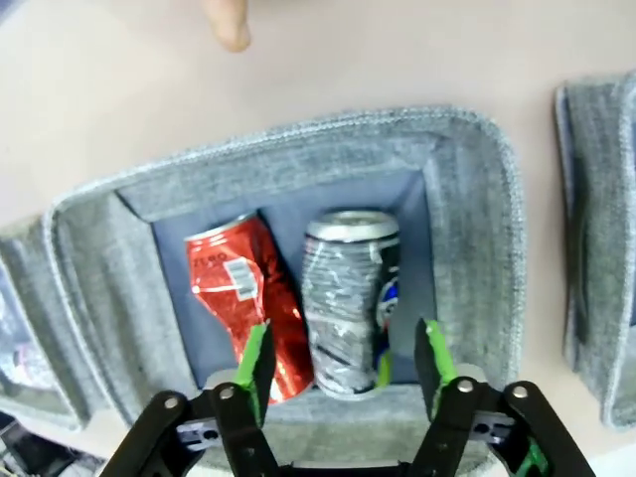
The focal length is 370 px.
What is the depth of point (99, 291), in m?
0.247
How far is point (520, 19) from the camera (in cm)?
18.1
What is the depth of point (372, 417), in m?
0.270
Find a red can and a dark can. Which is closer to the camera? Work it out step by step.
Red can: pixel (239, 294), depth ~ 22.1 cm
Dark can: pixel (347, 287), depth ~ 19.0 cm
Comparison: 19.0 < 22.1
Answer: dark can
